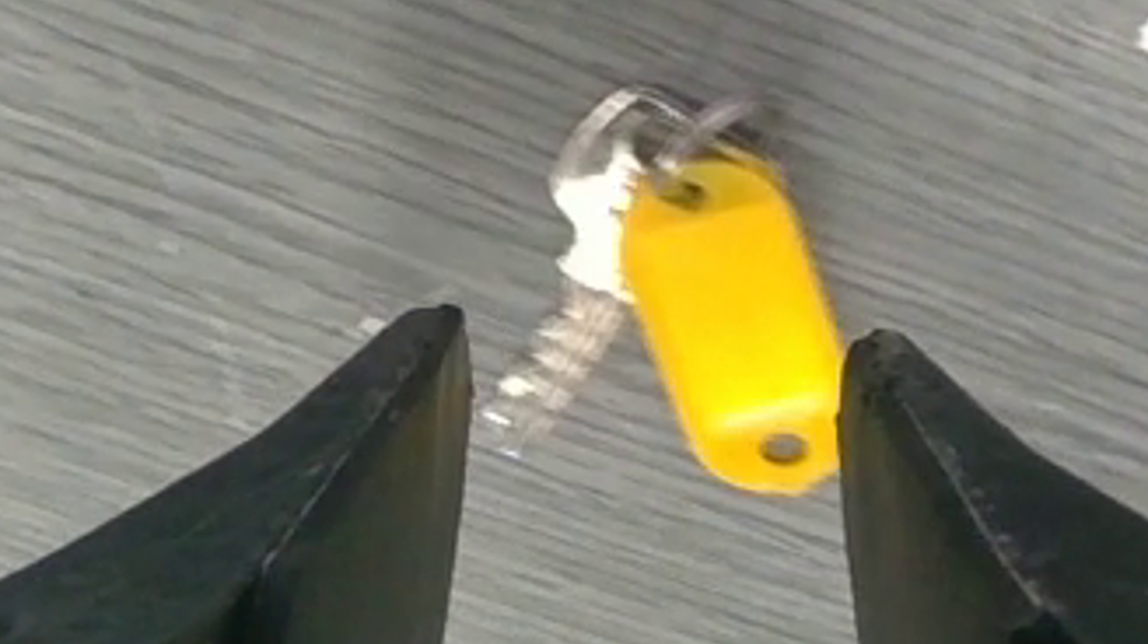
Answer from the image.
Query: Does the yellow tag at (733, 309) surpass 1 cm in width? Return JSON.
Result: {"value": true}
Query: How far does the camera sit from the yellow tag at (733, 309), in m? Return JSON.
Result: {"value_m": 0.177}
